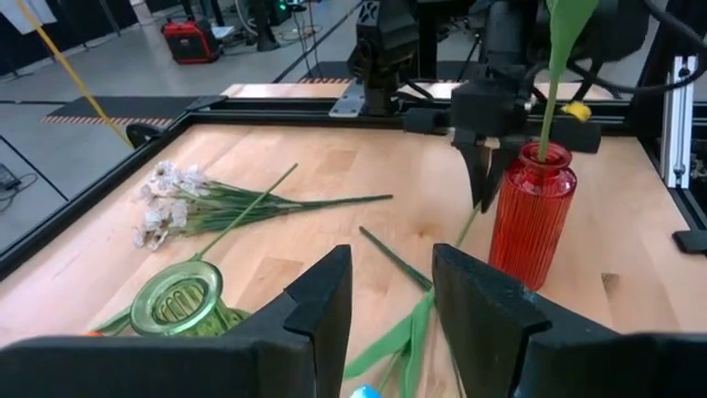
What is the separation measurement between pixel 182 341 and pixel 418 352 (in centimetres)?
28.6

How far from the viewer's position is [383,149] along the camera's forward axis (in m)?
0.53

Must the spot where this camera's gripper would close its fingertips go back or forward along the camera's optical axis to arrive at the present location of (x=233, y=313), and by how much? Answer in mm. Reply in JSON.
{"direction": "forward", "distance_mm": 113}

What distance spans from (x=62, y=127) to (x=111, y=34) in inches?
121.31

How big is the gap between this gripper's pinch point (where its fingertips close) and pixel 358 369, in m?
0.21

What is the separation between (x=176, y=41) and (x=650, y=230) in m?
4.24

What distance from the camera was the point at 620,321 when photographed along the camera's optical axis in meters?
0.29

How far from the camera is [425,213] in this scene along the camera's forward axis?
0.42m

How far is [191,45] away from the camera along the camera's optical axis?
3621 millimetres

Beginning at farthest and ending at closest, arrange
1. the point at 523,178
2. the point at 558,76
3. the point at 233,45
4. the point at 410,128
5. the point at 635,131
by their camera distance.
the point at 233,45 → the point at 635,131 → the point at 410,128 → the point at 523,178 → the point at 558,76

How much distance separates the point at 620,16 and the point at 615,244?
0.21 meters

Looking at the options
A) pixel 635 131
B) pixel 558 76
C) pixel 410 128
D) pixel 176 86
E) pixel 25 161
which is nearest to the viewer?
pixel 558 76

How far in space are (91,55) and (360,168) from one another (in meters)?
5.51

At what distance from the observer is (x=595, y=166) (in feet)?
1.46

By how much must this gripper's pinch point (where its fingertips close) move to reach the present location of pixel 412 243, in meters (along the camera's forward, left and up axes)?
(0.273, -0.050, -0.025)

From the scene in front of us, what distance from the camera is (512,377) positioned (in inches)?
2.43

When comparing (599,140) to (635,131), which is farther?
(635,131)

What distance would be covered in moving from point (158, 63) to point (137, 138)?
12.987ft

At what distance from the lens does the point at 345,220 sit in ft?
1.39

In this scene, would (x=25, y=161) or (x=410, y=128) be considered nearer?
(x=410, y=128)

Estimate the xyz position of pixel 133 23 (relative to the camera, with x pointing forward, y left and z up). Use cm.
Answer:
(527.7, 332.8, 266.1)

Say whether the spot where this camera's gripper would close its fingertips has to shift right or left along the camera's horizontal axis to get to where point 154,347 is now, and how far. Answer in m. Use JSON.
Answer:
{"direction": "left", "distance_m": 0.030}

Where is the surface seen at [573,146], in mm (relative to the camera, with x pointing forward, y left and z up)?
(309, -189, 49)

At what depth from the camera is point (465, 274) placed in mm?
80

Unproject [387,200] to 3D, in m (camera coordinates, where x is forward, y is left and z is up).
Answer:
(0.442, -0.038, 0.002)

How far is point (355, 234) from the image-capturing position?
1.321 feet
